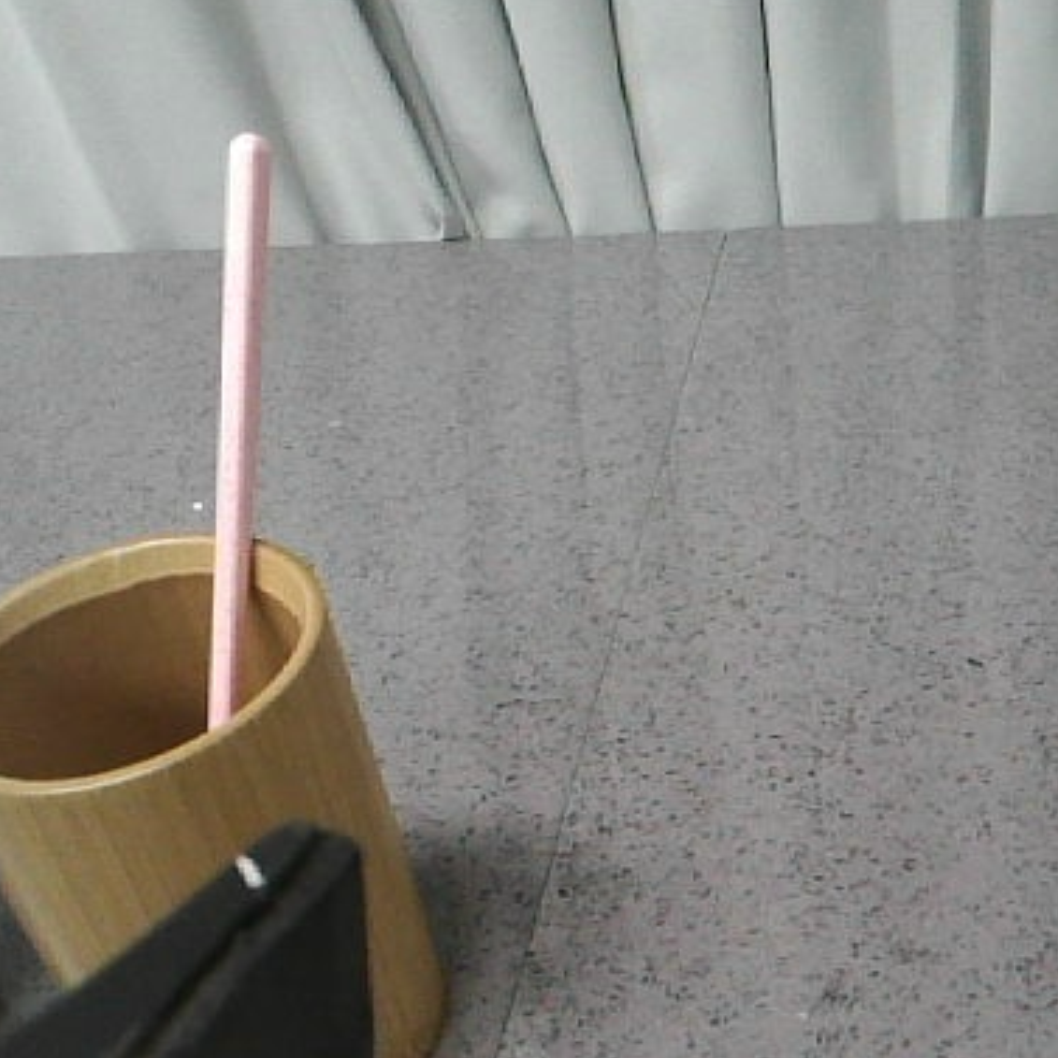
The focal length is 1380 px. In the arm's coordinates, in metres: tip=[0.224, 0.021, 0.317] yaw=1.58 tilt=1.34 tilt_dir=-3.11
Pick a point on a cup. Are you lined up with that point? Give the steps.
Cup: pixel (96, 789)
Where the gripper would land if lowered straight down: below the picture
Error right in the picture ≈ -0.127 m
Error up in the picture ≈ 0.107 m
Picture right, in the arm's axes = (cos(yaw), sin(yaw)) = (cos(1.58), sin(1.58)) = (-0.009, 1.000)
Picture up, in the arm's axes = (-sin(yaw), cos(yaw)) = (-1.000, -0.009)
Move = error right × picture right + error up × picture up = -0.127 × (-0.009, 1.000) + 0.107 × (-1.000, -0.009) = (-0.106, -0.128) m
Target = tip + move = (0.224, 0.021) + (-0.106, -0.128) = (0.118, -0.107) m
Length of the move = √((-0.106)² + (-0.128)²) = 0.166 m
Lined up (within 0.02 m)? 0.166 ≥ 0.02, so no
